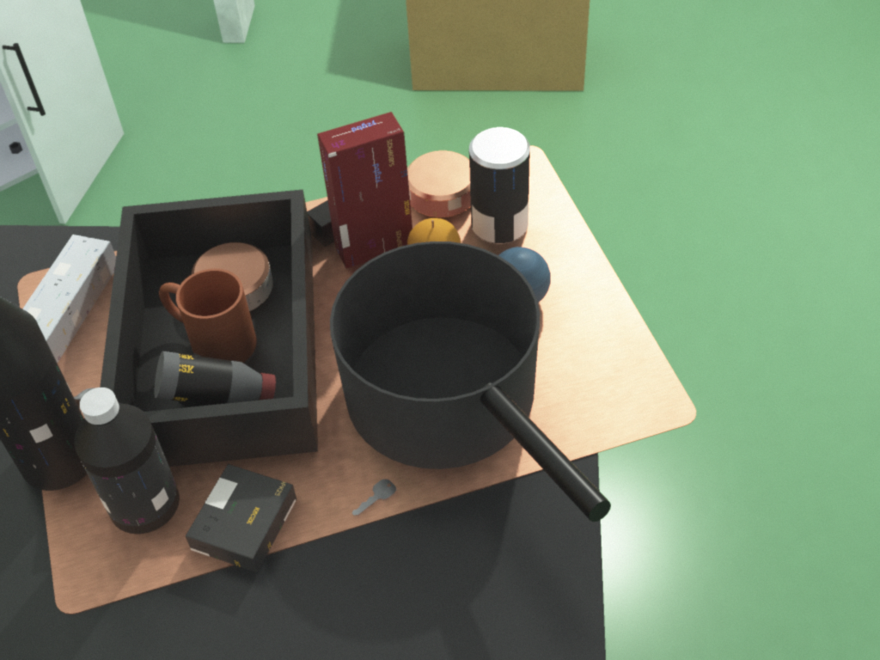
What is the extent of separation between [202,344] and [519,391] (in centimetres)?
33.4

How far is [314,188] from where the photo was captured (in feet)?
8.339

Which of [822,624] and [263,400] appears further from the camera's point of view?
[822,624]

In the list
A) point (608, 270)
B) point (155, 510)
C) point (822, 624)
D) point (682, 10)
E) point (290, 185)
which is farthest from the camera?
point (682, 10)

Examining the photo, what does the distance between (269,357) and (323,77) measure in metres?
1.725

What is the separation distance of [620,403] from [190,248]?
517 mm

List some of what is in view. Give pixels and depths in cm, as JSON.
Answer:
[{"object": "bottle", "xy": [210, 381], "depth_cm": 108.7}, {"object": "key", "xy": [379, 493], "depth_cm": 108.8}]

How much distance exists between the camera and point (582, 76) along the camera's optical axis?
268.5 cm

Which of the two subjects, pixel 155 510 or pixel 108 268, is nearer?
pixel 155 510

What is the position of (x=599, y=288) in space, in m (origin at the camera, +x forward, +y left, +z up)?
(1.249, -0.175, 0.046)

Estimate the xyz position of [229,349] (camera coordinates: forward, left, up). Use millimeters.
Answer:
(1173, 217, -20)

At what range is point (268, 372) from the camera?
1.189 meters

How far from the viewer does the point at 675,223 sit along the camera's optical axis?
242.3cm

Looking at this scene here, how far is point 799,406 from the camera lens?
6.912 ft

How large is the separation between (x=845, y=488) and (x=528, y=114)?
3.787 feet

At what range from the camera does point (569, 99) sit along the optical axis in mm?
2703

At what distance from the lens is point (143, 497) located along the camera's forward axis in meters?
1.034

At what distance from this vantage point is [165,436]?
108.3 centimetres
